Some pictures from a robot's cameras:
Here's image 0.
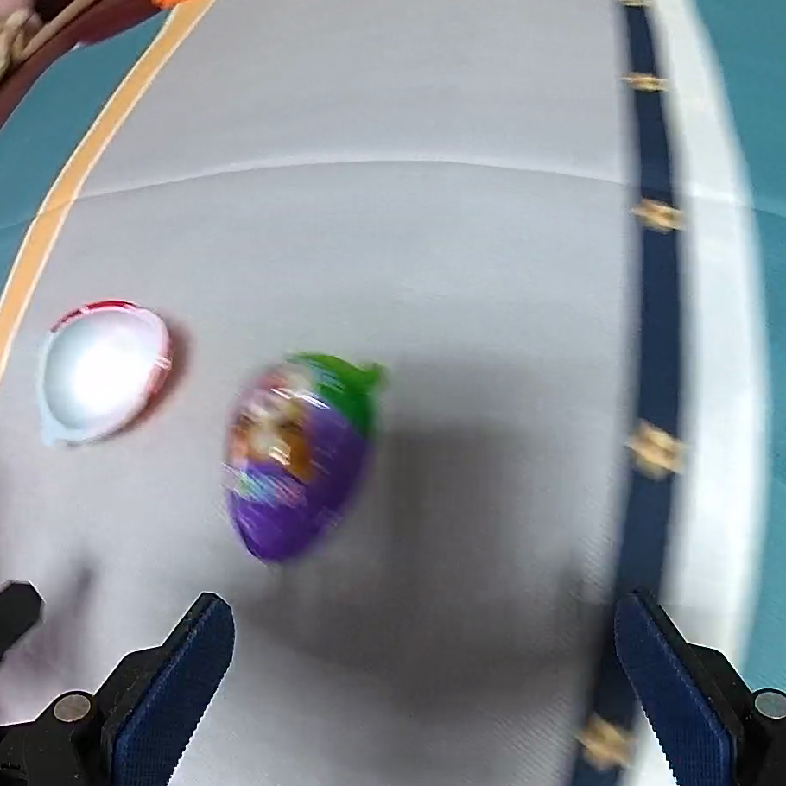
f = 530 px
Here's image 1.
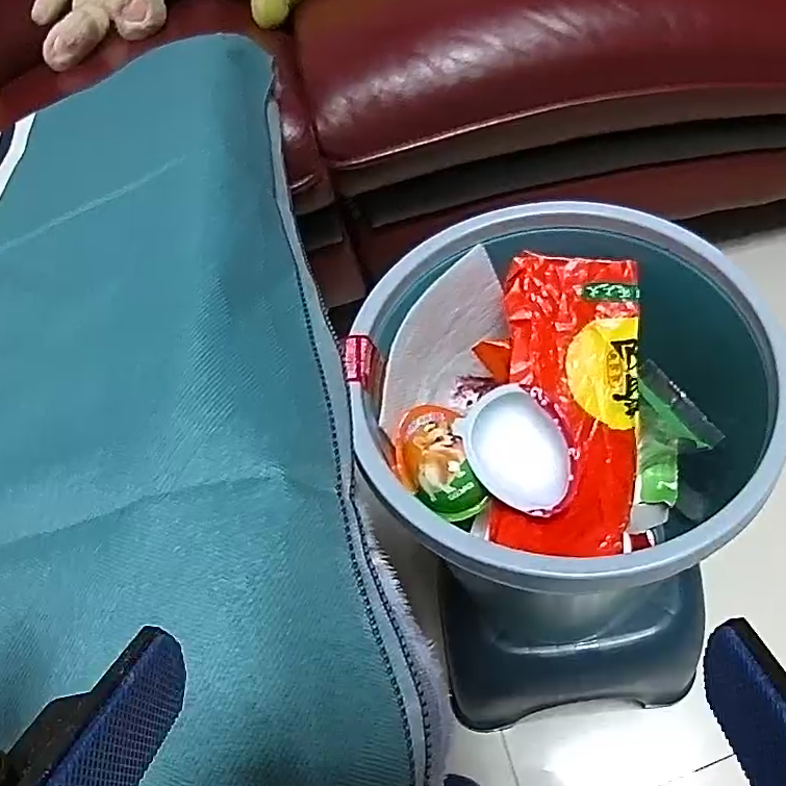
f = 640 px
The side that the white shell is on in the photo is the right.
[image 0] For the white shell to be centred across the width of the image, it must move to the right.
